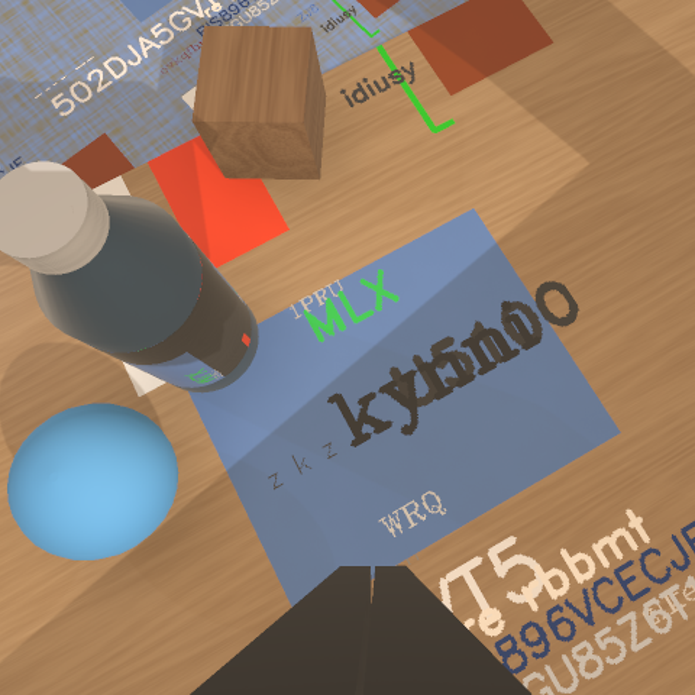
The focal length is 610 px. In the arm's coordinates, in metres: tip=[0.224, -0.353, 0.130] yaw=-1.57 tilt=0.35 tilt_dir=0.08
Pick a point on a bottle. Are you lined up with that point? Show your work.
Bottle: at (122, 277)
Spot straight below the gripper: (393, 542)
Gap right in the image ≈ -0.083 m
Gap up in the image ≈ 0.089 m
Image right, in the arm's axes = (cos(yaw), sin(yaw)) = (cos(-1.57), sin(-1.57)) = (0.001, -1.000)
Image up, in the arm's axes = (-sin(yaw), cos(yaw)) = (1.000, 0.001)
Move = gap right · image right + gap up · image up = -0.083 · (0.001, -1.000) + 0.089 · (1.000, 0.001) = (0.089, 0.083) m
New position = tip + move = (0.224, -0.353) + (0.089, 0.083) = (0.313, -0.270) m
Length of the move = √(0.089² + 0.083²) = 0.122 m
Lined up (within 0.02 m)? 0.122 ≥ 0.02, so no
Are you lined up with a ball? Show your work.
Ball: at (93, 481)
Spot straight below the gripper: (393, 542)
Gap right in the image ≈ -0.114 m
Gap up in the image ≈ 0.027 m
Image right, in the arm's axes = (cos(yaw), sin(yaw)) = (cos(-1.57), sin(-1.57)) = (0.001, -1.000)
Image up, in the arm's axes = (-sin(yaw), cos(yaw)) = (1.000, 0.001)
Move = gap right · image right + gap up · image up = -0.114 · (0.001, -1.000) + 0.027 · (1.000, 0.001) = (0.027, 0.114) m
New position = tip + move = (0.224, -0.353) + (0.027, 0.114) = (0.251, -0.239) m
Length of the move = √(0.027² + 0.114²) = 0.117 m
Lined up (within 0.02 m)? 0.117 ≥ 0.02, so no
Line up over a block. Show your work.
Block: at (261, 102)
Spot straight below the gripper: (393, 542)
Gap right in the image ≈ -0.060 m
Gap up in the image ≈ 0.201 m
Image right, in the arm's axes = (cos(yaw), sin(yaw)) = (cos(-1.57), sin(-1.57)) = (0.001, -1.000)
Image up, in the arm's axes = (-sin(yaw), cos(yaw)) = (1.000, 0.001)
Move = gap right · image right + gap up · image up = -0.060 · (0.001, -1.000) + 0.201 · (1.000, 0.001) = (0.201, 0.060) m
New position = tip + move = (0.224, -0.353) + (0.201, 0.060) = (0.425, -0.293) m
Length of the move = √(0.201² + 0.060²) = 0.210 m
Lined up already (within 0.02 m)? 0.210 ≥ 0.02, so no
